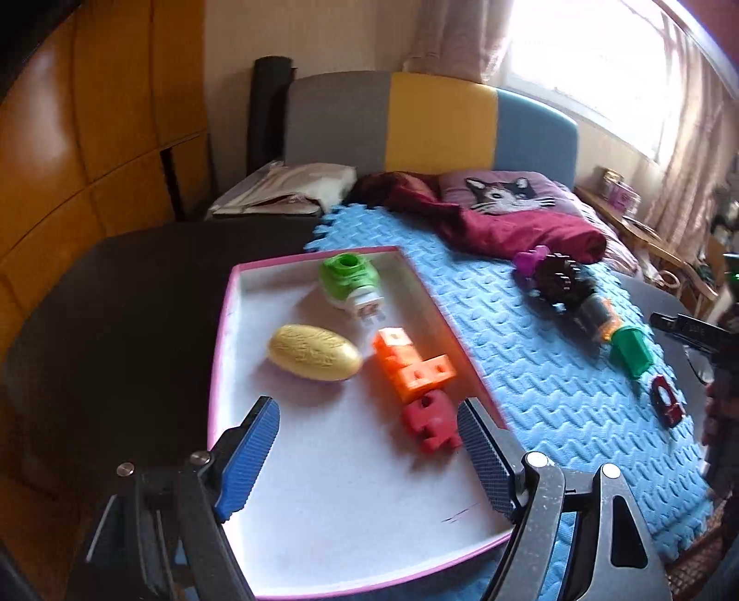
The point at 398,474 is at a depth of 16.8 cm.
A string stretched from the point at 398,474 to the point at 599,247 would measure 48.1 cm.
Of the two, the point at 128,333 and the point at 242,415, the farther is the point at 128,333.
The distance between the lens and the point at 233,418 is 18.8 cm.
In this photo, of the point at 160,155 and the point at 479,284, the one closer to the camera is the point at 479,284.
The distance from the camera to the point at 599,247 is 35.4 cm.
